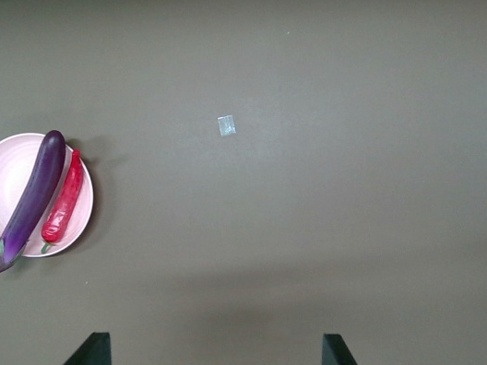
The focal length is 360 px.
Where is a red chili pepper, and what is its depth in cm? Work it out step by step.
Position in the image: (56, 224)
Edges: (44, 252), (81, 162)
Apparent size = √((81 - 44)² + (252 - 162)²) = 97 px
Physical size ≈ 15.7 cm
Depth = focal length × physical size / apparent size = 360 × 15.7 / 97 = 58.3 cm
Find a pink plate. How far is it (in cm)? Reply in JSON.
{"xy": [3, 171], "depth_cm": 58.1}
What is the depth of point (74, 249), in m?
0.592
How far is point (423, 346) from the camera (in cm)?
57.6
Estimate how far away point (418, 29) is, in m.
0.550
